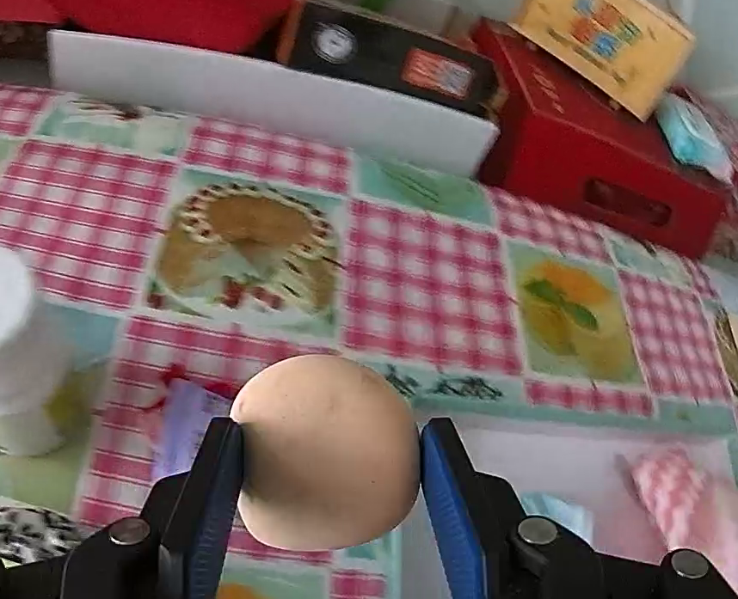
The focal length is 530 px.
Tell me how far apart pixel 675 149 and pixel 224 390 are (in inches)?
23.54

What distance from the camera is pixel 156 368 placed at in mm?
265

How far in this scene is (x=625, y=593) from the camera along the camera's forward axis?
0.223ft

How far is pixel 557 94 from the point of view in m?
0.535

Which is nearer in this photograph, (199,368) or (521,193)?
(199,368)

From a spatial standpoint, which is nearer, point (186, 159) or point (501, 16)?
point (186, 159)

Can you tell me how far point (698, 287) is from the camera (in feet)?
1.578

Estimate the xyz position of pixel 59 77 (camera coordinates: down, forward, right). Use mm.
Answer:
(-204, 390, -278)

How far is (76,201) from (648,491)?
16.10 inches

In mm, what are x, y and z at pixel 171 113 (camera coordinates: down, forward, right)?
(-147, 376, -153)

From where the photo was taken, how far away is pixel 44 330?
0.568 ft

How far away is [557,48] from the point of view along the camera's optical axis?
572mm

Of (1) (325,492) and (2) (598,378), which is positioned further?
(2) (598,378)

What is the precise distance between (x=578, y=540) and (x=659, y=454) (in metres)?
0.289

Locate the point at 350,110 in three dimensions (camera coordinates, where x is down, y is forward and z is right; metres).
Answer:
(-0.162, 0.433, -0.014)

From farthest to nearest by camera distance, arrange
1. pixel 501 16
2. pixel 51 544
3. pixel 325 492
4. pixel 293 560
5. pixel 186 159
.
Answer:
pixel 501 16
pixel 186 159
pixel 293 560
pixel 51 544
pixel 325 492

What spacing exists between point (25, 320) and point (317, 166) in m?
0.268

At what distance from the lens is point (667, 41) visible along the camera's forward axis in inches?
19.01

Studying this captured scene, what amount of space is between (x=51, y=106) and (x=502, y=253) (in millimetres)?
374

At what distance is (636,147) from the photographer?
53.8 centimetres

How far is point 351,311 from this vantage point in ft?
1.070

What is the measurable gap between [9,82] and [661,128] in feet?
2.652

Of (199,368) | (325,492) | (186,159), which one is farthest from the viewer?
(186,159)
